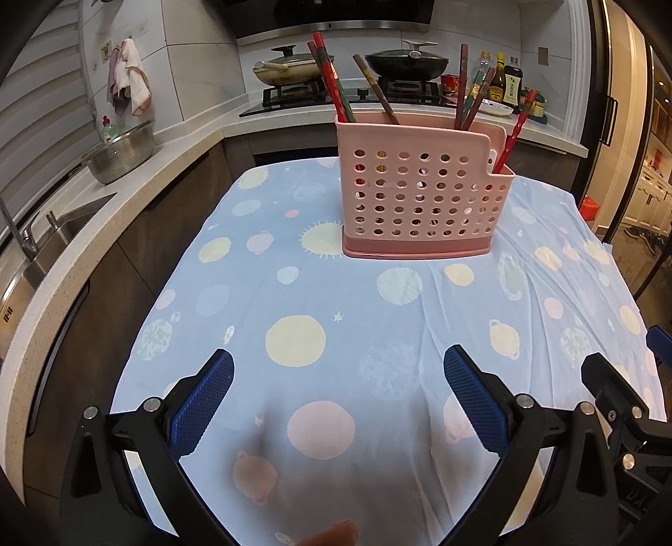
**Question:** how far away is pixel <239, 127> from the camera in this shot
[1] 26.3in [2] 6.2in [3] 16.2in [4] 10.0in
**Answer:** [1]

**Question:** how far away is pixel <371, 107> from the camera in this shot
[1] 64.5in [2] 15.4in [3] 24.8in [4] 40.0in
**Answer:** [3]

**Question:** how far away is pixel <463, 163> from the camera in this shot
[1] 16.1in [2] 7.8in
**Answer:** [2]

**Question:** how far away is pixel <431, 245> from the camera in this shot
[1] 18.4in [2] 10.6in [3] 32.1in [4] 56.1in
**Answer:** [2]

